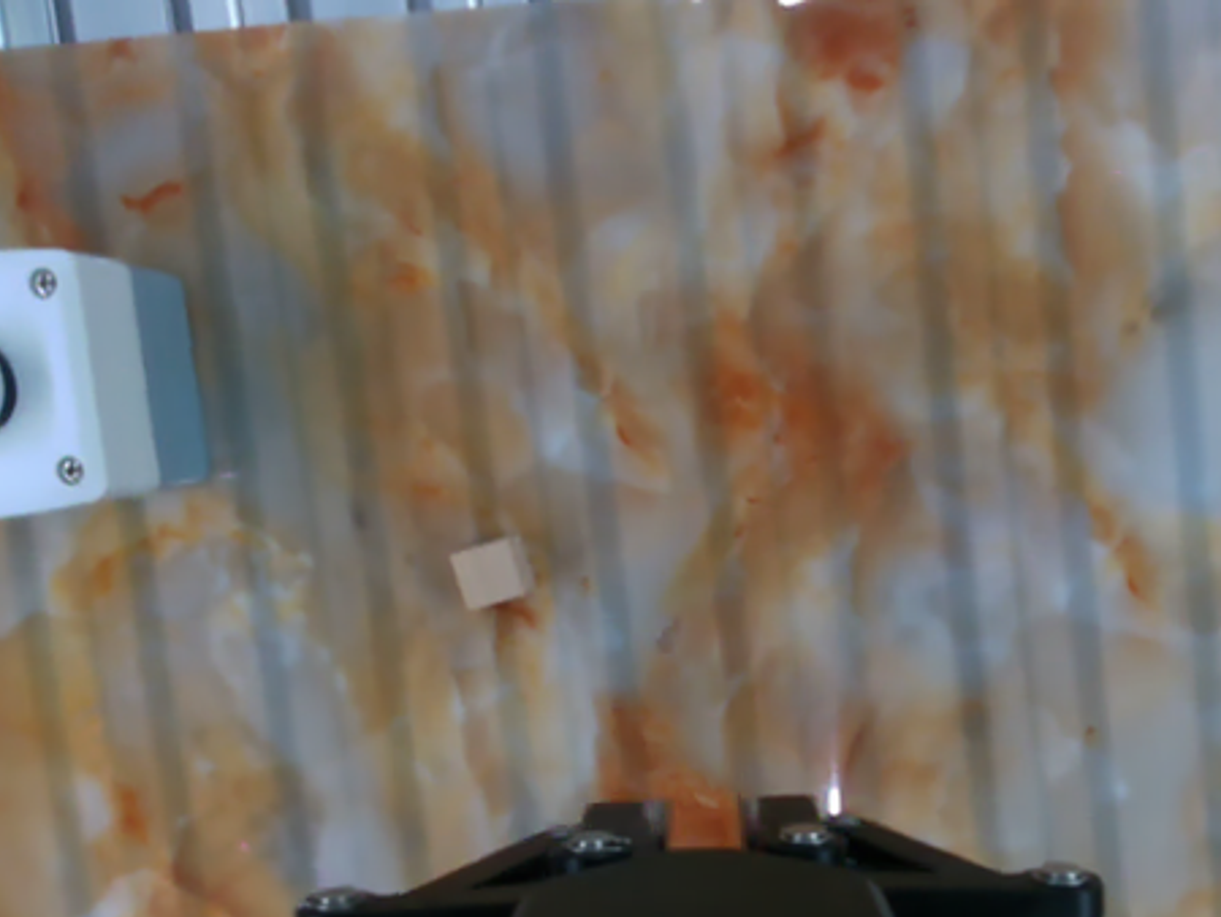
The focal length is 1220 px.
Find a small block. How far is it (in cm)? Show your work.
Pixel: (495, 573)
Opposite edges: (458, 584), (528, 563)
Size in pixels = √((528 − 458)² + (584 − 563)²) = 73 px
Actual size ≈ 2.4 cm
Depth = focal length × actual size ÷ size in pixels = 1220 × 2.4 ÷ 73 = 40.1 cm
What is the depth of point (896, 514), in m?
0.421
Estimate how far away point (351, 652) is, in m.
0.428
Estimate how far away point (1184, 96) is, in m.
0.407
